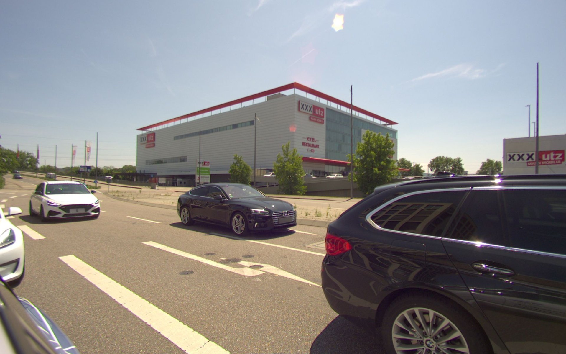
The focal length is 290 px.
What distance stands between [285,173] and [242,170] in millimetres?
10886

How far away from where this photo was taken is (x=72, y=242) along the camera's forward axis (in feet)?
23.0

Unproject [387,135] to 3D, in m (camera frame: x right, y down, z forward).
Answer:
(12.43, -4.51, 33.65)

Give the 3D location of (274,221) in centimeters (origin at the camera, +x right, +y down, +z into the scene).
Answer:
(-11, 116, 763)

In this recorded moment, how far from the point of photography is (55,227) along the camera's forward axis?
374 inches

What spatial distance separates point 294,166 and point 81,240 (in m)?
35.5

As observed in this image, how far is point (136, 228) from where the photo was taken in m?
9.21

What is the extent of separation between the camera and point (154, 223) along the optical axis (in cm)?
1026

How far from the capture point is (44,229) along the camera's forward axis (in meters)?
9.14

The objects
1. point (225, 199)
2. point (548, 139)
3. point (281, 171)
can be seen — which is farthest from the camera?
point (281, 171)

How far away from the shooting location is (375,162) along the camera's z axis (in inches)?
1287

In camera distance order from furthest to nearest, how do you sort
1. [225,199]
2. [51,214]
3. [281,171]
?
[281,171]
[51,214]
[225,199]

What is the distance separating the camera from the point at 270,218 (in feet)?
24.9

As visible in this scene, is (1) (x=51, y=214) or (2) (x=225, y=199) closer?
(2) (x=225, y=199)

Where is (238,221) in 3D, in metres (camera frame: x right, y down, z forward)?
(-1.06, 1.15, 7.69)

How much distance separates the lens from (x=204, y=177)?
5647cm

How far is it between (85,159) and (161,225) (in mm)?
78716

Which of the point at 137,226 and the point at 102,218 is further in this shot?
the point at 102,218

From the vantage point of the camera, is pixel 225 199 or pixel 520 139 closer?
pixel 225 199

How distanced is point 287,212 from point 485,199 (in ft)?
19.7

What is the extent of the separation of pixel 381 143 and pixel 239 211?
2936 centimetres

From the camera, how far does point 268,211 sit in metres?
7.43

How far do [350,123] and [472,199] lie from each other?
1169 inches
